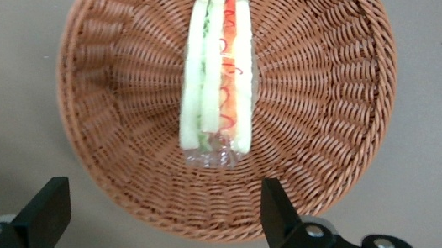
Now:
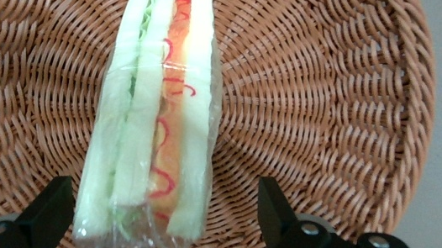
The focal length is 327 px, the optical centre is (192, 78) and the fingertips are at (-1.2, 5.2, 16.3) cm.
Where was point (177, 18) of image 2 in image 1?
[227, 24]
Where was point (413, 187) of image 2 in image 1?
[380, 139]
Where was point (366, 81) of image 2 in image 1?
[352, 68]
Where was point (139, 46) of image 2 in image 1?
[204, 43]
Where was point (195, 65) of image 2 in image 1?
[241, 55]
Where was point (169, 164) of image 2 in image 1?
[230, 112]
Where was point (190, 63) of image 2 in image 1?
[238, 54]
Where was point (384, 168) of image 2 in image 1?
[362, 128]
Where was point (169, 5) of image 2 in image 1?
[220, 15]
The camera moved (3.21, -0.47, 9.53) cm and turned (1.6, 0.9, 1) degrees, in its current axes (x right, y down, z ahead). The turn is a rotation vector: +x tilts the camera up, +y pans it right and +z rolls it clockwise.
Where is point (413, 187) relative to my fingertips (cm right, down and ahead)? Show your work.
In image 1: (380, 139)
Lens distortion: small
With the camera's turn undone = (380, 139) rotated by (-1.6, -0.9, -1) degrees = (375, 145)
Parallax in y = 145 - 187 = -42 px
Pixels from centre = 145 - 78 = 67 px
Depth = (focal length · move down - pixels from centre · move ahead) / parallax = (327 · (-0.47) - 67 · 9.53) / (-42) = (-153.69 - 638.51) / (-42) = -792.2 / (-42) = 18.9 cm
Right of the camera = (x - centre x) · depth / focal length = (413 - 192) · 18.9 / 327 = 12.8 cm
Down from the camera = (y - centre y) · depth / focal length = (187 - 78) · 18.9 / 327 = 6.3 cm
Offset = (right, down, depth) - fingertips = (12.8, 6.3, 18.9) - (-1.2, 5.2, 16.3) = (14.0, 1.1, 2.6) cm
Would closing now pinch that exact spot? no
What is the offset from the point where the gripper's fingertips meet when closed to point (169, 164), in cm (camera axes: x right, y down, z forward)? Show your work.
In image 1: (230, 112)
Lens distortion: small
With the camera's turn undone = (230, 112) rotated by (-1.6, -0.9, -1) degrees = (226, 121)
Parallax in x = 226 - 169 = 57 px
Pixels from centre = 226 - 192 = 34 px
Depth = (focal length · move right - pixels from centre · move ahead) / parallax = (327 · 3.21 - 34 · 9.53) / 57 = (1049.67 - 324.02) / 57 = 725.65 / 57 = 12.7 cm
Right of the camera = (x - centre x) · depth / focal length = (169 - 192) · 12.7 / 327 = -0.9 cm
Down from the camera = (y - centre y) · depth / focal length = (164 - 78) · 12.7 / 327 = 3.3 cm
Offset = (right, down, depth) - fingertips = (-0.9, 3.3, 12.7) - (-1.2, 5.2, 16.3) = (0.3, -1.9, -3.6) cm
Would closing now pinch that exact spot? no
